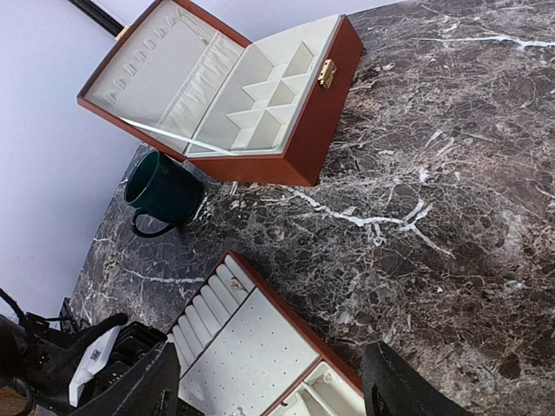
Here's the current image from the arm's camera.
In image coordinates, must the dark green cup move up or down to reach the box at (182, 80)? Up
Moving right, would the gripper be retreating from the box at (182, 80)? Return a boolean. True
Is the dark green cup to the right of the gripper? Return a boolean. False
